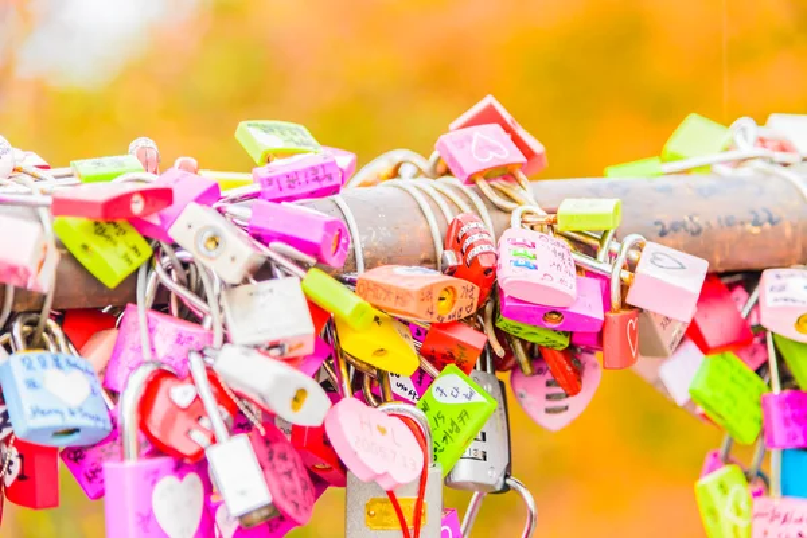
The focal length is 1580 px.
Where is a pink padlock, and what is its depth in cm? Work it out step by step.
Position in the image: (300, 230)
Edges: (252, 213), (349, 248)
Span in pixels = sqrt((349 - 252)^2 + (248 - 213)^2) = 103 px
Physical span: about 4.0 cm
Depth = focal length * physical span / span in pixels = 1580 * 4.0 / 103 = 61.4 cm
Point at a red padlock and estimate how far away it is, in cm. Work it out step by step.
Position in the image: (180, 414)
Edges: (144, 389), (214, 440)
Span in pixels = sqrt((214 - 144)^2 + (440 - 389)^2) = 87 px
Physical span: about 3.2 cm
Depth = focal length * physical span / span in pixels = 1580 * 3.2 / 87 = 58.1 cm
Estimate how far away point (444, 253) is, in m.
0.657
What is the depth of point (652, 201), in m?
0.711
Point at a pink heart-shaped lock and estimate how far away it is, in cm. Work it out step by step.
Position in the image: (374, 444)
Edges: (328, 410), (417, 476)
Span in pixels = sqrt((417 - 328)^2 + (476 - 410)^2) = 111 px
Physical span: about 4.3 cm
Depth = focal length * physical span / span in pixels = 1580 * 4.3 / 111 = 61.2 cm
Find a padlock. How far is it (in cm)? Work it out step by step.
Position in the image: (233, 460)
Edges: (190, 353), (258, 523)
Span in pixels = sqrt((258 - 190)^2 + (523 - 353)^2) = 183 px
Physical span: about 6.7 cm
Depth = focal length * physical span / span in pixels = 1580 * 6.7 / 183 = 57.8 cm
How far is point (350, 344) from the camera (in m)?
0.639
